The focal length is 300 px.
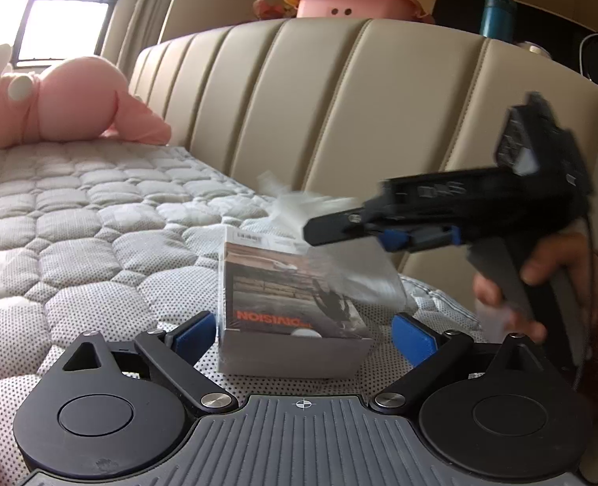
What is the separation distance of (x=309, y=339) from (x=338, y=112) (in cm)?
34.9

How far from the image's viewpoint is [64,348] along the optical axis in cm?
11.5

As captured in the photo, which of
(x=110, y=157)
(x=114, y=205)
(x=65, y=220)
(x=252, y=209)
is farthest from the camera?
(x=110, y=157)

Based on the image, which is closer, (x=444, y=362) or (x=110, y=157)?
(x=444, y=362)

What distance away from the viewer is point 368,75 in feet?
1.143

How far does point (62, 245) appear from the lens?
190 mm

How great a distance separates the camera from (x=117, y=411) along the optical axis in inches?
1.86

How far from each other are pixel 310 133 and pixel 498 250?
0.327 meters

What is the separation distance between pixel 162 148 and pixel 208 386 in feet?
2.035

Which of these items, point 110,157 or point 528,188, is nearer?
point 528,188

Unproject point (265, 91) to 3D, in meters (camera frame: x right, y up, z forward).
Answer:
(-0.060, 0.266, 0.469)

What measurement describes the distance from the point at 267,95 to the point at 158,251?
35.7 centimetres

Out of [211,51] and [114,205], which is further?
[211,51]

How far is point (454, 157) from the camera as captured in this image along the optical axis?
0.963ft

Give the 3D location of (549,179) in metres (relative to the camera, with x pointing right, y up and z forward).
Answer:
(0.144, 0.037, 0.122)

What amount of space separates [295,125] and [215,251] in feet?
0.874

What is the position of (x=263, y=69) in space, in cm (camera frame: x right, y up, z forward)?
(-6.5, 31.5, 46.8)

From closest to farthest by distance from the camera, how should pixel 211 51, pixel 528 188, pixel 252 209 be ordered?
1. pixel 528 188
2. pixel 252 209
3. pixel 211 51

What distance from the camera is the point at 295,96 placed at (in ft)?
1.404

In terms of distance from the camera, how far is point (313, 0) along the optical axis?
0.511 meters

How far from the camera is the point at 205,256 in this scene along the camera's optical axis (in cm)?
25.0

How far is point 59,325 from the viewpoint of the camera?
12.5 centimetres

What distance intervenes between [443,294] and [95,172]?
0.484 metres
